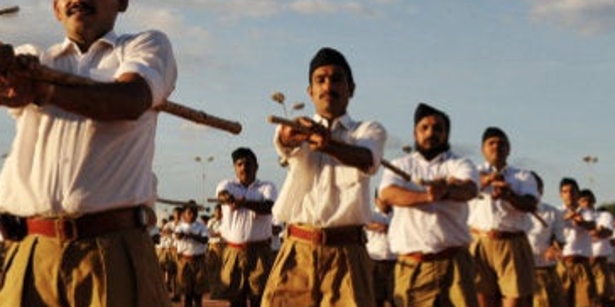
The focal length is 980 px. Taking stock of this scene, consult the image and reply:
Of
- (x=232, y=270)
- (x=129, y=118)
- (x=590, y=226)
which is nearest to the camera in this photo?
(x=129, y=118)

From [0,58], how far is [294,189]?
3508 mm

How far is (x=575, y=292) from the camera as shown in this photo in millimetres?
14308

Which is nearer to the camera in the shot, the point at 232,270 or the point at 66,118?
the point at 66,118

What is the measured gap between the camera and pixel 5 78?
9.46ft

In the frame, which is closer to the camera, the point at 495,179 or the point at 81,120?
the point at 81,120

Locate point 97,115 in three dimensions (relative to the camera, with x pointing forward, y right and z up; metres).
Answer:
(3.12, -0.68, 0.12)

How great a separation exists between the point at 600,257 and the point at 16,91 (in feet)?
46.5

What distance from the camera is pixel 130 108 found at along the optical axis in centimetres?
320

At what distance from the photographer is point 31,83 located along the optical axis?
295 centimetres

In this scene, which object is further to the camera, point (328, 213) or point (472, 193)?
point (472, 193)

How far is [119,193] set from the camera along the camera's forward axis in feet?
11.3

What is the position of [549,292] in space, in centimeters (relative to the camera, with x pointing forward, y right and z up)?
(1179, 285, -165)

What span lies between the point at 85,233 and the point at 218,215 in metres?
15.6

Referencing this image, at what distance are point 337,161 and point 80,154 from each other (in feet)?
9.38

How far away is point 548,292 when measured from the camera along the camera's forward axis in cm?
1176

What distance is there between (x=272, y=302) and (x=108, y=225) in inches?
110

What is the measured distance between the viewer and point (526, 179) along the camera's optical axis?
32.8ft

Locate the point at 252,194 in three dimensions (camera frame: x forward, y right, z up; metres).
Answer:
(11.75, -0.66, -0.50)

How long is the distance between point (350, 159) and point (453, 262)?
7.81 feet

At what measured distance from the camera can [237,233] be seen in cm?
1209

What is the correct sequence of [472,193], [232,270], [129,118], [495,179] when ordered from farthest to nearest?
[232,270] → [495,179] → [472,193] → [129,118]

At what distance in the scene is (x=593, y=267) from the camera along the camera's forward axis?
1553cm
